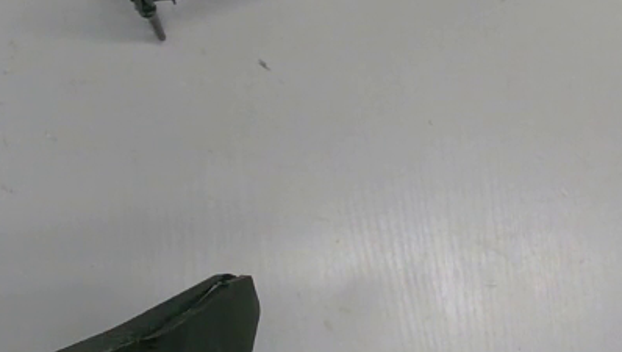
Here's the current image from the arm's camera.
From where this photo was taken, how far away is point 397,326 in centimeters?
About 34.3 centimetres
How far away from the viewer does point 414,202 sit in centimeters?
About 35.2 centimetres
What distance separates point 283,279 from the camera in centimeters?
About 34.5 centimetres
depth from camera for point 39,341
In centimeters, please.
About 33.9 centimetres
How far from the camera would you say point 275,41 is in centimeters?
About 36.2 centimetres
